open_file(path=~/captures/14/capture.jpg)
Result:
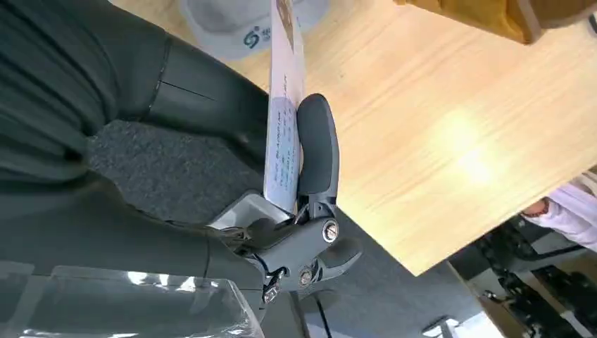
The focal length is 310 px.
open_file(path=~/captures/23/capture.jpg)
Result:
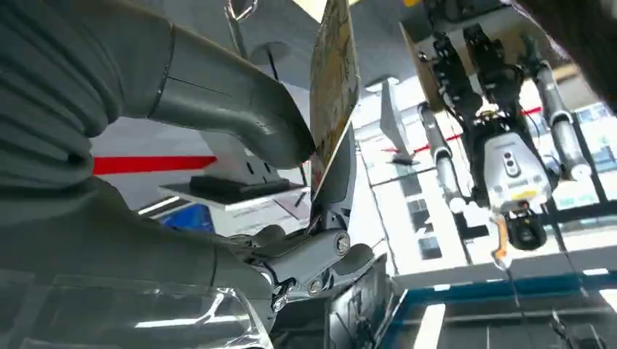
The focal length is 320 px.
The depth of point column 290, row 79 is 279.7 cm.
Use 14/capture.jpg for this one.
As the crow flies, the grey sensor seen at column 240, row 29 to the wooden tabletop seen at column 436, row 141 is 24.4 cm.
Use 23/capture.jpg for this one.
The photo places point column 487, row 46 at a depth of 165.9 cm.
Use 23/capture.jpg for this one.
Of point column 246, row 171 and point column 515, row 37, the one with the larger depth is point column 515, row 37.
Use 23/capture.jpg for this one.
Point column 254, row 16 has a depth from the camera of 178.7 cm.
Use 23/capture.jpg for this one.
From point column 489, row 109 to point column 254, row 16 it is 141.4 cm.
